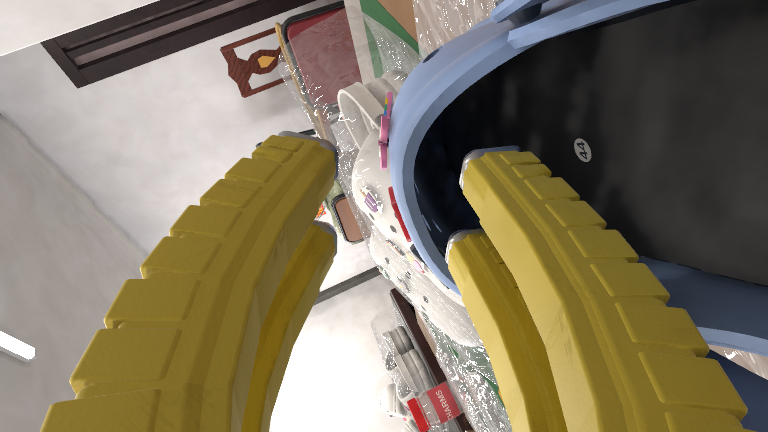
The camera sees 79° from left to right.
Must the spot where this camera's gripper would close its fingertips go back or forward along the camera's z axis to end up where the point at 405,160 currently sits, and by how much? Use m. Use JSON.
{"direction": "forward", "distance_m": 0.020}

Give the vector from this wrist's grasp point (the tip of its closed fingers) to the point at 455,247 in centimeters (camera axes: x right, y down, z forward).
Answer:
(1.9, 1.2, 0.2)

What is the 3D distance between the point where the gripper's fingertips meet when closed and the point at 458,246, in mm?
23

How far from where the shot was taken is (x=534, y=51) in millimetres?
187

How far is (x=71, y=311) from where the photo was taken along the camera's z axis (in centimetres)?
359.1

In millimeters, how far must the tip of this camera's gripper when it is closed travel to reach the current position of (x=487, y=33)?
80

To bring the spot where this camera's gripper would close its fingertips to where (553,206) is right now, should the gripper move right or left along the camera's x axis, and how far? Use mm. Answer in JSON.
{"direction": "right", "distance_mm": 37}

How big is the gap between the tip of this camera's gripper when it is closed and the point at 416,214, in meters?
0.030

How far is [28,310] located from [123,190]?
191.2 centimetres

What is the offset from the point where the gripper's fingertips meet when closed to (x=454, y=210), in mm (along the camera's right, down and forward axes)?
(47, -2, 187)

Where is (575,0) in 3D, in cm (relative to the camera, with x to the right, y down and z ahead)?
(5.7, -6.4, 13.8)

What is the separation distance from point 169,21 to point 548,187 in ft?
14.315

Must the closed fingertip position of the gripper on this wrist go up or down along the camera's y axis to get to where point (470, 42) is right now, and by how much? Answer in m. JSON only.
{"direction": "up", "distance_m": 0.063}

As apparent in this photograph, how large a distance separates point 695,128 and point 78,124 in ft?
16.263

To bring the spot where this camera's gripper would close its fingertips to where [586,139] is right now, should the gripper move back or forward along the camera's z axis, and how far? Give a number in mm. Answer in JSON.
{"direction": "forward", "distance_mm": 33}

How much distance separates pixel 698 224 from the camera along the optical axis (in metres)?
0.144

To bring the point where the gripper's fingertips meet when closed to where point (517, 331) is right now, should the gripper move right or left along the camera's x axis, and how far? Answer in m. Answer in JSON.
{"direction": "right", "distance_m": 0.031}

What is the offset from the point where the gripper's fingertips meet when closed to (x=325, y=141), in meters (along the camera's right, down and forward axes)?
(-0.021, -0.020, -0.013)

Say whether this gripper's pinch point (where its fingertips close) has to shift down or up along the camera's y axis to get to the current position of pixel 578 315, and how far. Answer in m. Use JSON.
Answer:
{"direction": "down", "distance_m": 0.020}

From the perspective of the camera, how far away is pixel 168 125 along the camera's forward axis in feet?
14.730
